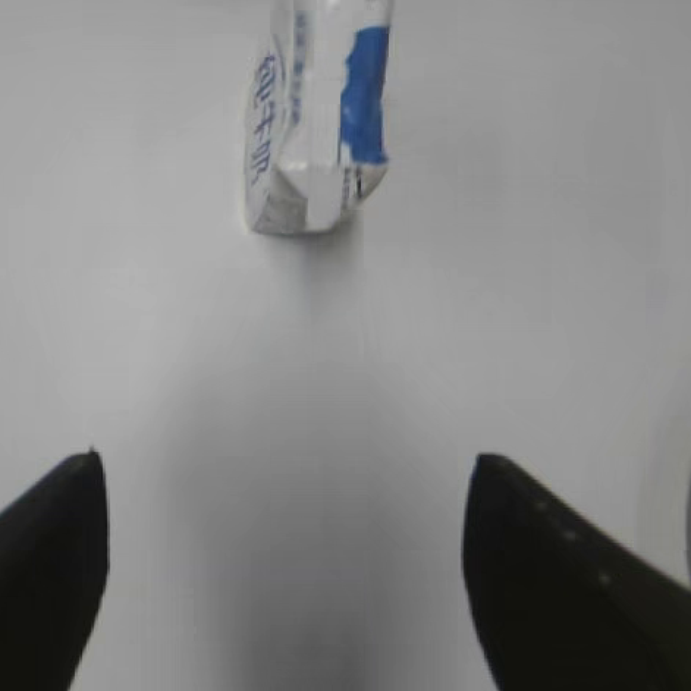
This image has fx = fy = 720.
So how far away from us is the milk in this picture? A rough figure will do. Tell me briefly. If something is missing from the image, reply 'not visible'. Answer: The milk has a depth from the camera of 8 inches.
